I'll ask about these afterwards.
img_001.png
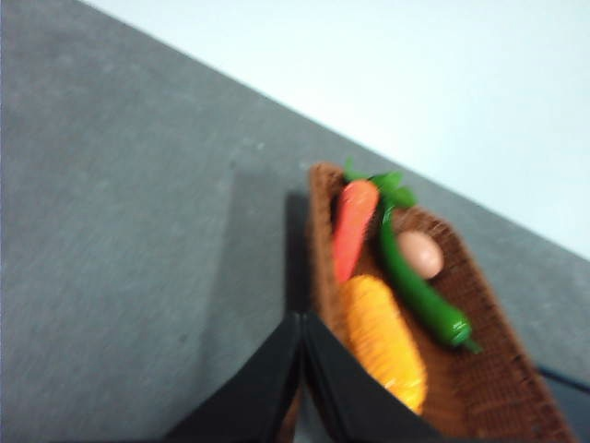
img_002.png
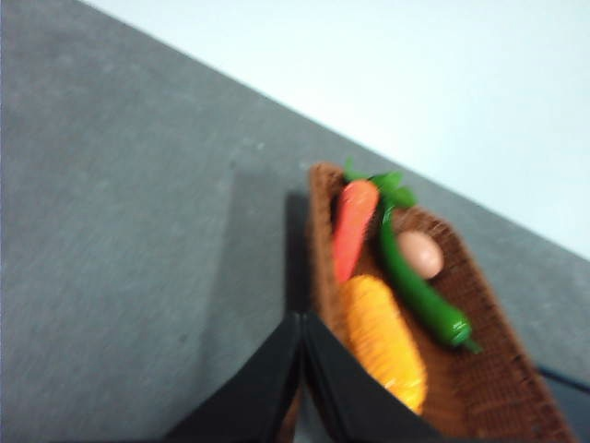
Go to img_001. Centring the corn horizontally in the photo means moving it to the left.
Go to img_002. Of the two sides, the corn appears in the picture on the right.
